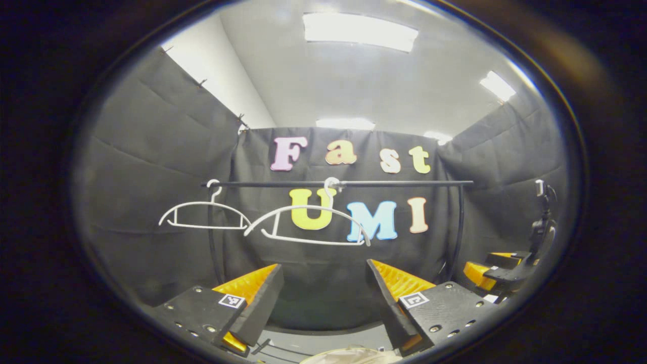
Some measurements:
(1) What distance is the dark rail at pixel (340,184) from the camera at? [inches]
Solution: 19 inches
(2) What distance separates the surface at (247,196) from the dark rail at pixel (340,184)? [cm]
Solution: 91 centimetres
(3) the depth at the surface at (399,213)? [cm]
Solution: 110 centimetres
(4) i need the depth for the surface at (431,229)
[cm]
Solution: 106 centimetres
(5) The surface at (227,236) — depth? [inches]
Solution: 40 inches
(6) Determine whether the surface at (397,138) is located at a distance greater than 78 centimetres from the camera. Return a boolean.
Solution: true
